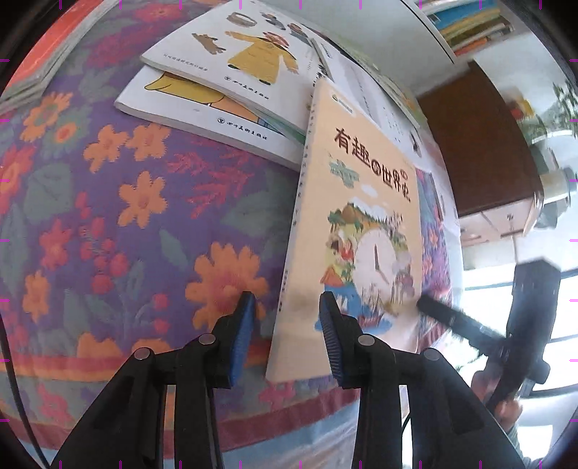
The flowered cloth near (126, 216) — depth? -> 9.8 centimeters
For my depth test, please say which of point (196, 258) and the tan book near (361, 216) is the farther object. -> the tan book near (361, 216)
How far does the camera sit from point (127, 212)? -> 9.9 centimeters
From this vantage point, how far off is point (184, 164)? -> 12.0 centimeters
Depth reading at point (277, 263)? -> 14.0 centimeters
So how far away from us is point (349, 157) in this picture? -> 16.3 centimeters
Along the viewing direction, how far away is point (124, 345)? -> 8.5 centimeters
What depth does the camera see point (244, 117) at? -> 13.8 centimeters
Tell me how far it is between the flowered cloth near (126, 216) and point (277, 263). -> 9.6 centimeters
